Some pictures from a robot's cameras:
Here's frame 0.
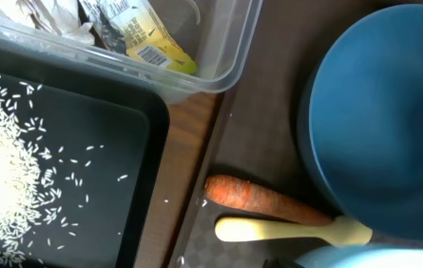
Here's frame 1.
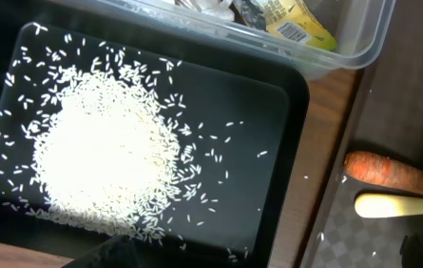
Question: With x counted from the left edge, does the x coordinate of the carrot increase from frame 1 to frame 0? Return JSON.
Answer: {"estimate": "no"}

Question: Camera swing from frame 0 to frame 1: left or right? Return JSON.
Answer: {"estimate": "left"}

